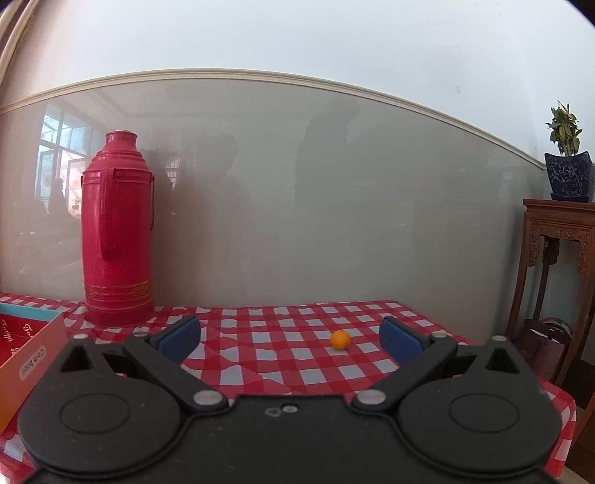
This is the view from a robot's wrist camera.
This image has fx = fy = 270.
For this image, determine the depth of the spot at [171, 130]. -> approx. 53cm
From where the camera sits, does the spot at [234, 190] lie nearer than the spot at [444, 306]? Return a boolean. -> true
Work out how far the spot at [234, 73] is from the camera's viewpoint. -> approx. 54cm
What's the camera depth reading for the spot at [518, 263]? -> approx. 83cm
